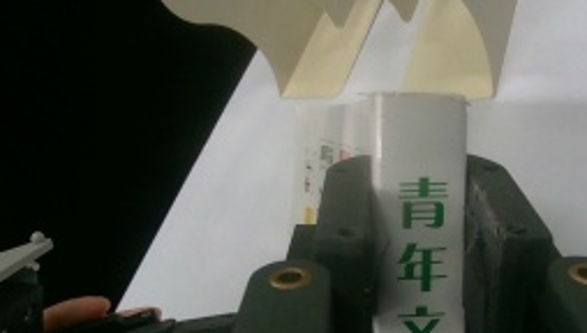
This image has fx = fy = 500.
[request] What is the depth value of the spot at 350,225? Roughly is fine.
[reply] 0.08 m
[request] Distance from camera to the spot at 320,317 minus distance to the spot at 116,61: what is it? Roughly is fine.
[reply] -1.06 m
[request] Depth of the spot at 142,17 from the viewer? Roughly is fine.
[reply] 1.16 m
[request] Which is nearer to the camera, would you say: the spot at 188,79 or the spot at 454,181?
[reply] The spot at 454,181
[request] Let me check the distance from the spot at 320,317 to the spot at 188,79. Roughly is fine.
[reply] 1.21 m
